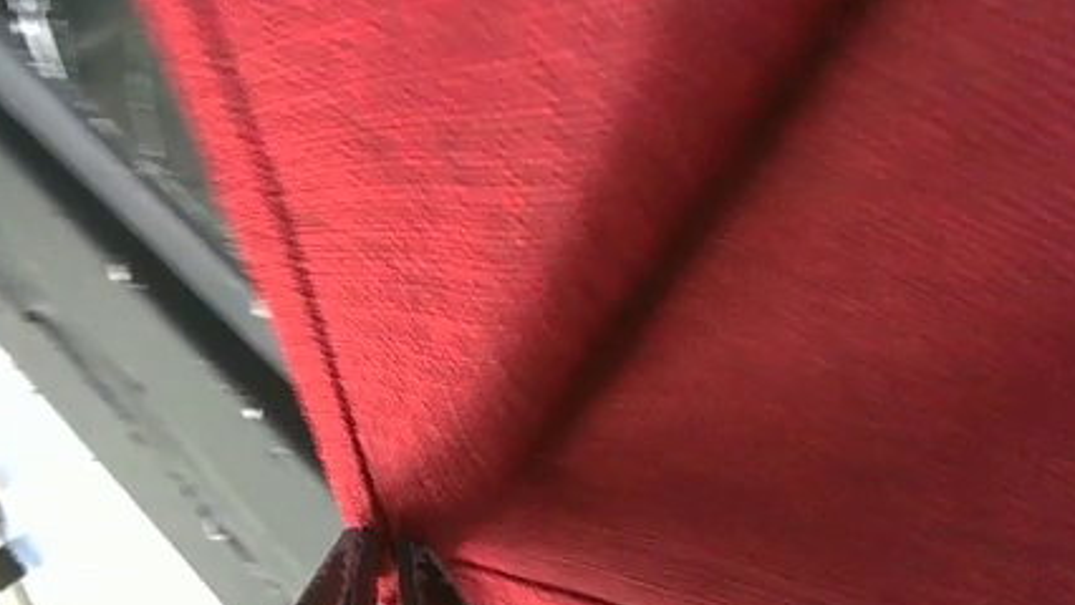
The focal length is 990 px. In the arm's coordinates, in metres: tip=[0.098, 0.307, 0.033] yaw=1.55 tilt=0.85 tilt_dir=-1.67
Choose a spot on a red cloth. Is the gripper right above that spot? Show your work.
Red cloth: pixel (702, 180)
Going straight down, the gripper lands at: (387, 554)
Offset right in the picture ≈ 0.027 m
Offset up in the picture ≈ 0.071 m
Picture right, in the arm's axes = (cos(yaw), sin(yaw)) = (cos(1.55), sin(1.55)) = (0.021, 1.000)
Picture up, in the arm's axes = (-sin(yaw), cos(yaw)) = (-1.000, 0.021)
Move = offset right · picture right + offset up · picture up = 0.027 · (0.021, 1.000) + 0.071 · (-1.000, 0.021) = (-0.070, 0.028) m
Target = tip + move = (0.098, 0.307) + (-0.070, 0.028) = (0.028, 0.335) m
Distance to move = √((-0.070)² + 0.028²) = 0.075 m
Lined up (within 0.02 m)? 0.075 ≥ 0.02, so no
